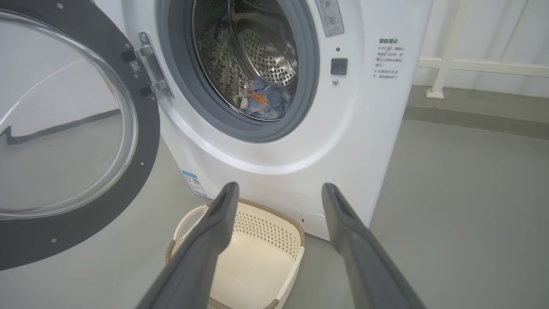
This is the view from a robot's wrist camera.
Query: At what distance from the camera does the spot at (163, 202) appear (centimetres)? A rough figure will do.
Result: 80 centimetres
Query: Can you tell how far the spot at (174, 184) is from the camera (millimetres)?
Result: 871 millimetres
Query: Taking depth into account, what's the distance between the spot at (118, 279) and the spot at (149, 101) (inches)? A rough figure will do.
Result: 20 inches
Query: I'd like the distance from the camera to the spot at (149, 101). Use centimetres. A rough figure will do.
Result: 47 centimetres
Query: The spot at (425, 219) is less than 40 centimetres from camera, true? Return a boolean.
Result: false
